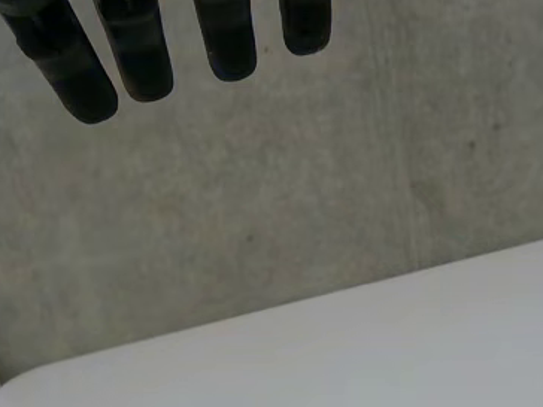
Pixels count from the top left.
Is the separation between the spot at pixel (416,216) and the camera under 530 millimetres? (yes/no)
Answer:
no
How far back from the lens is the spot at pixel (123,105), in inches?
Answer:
28.1 inches
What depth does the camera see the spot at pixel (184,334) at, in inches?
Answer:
29.9 inches
